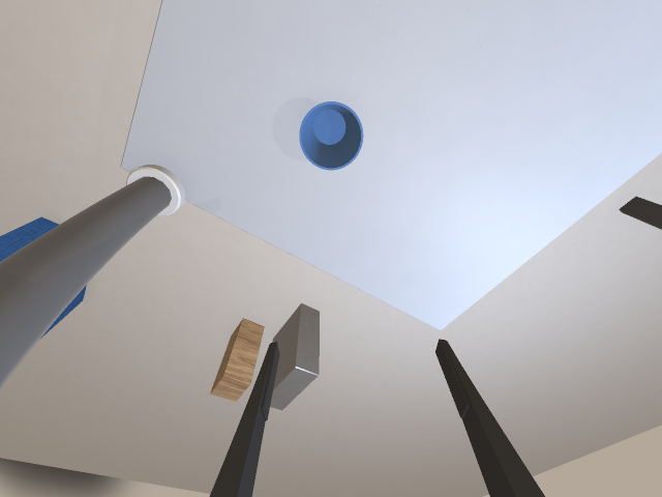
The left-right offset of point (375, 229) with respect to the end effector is eight centimetres right.
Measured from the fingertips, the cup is thirty-nine centimetres away.
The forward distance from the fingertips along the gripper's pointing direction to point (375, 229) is thirty-nine centimetres.
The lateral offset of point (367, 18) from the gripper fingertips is four centimetres right.
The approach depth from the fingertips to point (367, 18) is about thirty-nine centimetres.
